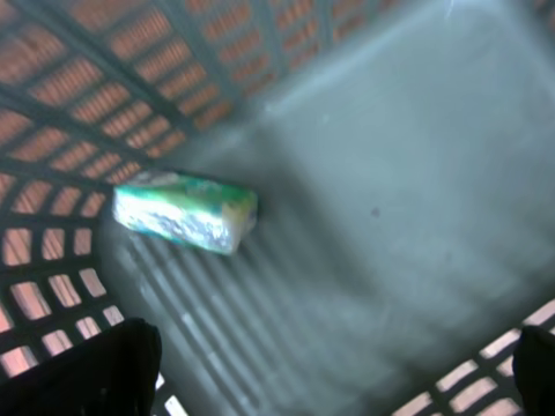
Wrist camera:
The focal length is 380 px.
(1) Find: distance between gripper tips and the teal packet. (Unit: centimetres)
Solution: 15.4 centimetres
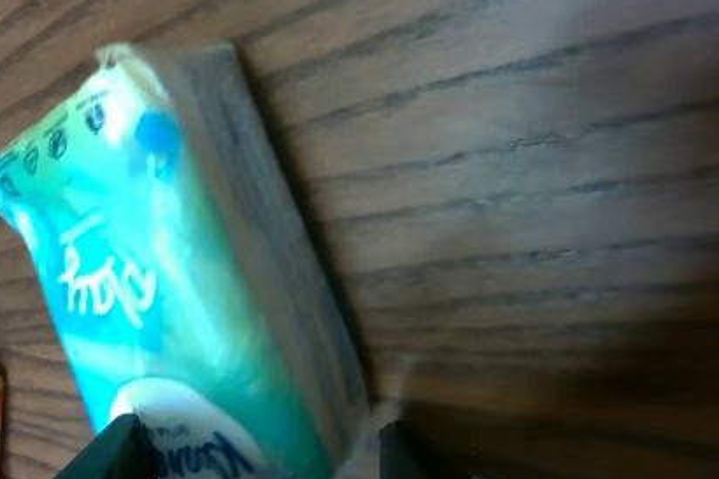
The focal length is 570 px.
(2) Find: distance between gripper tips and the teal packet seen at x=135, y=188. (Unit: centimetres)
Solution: 4.8 centimetres
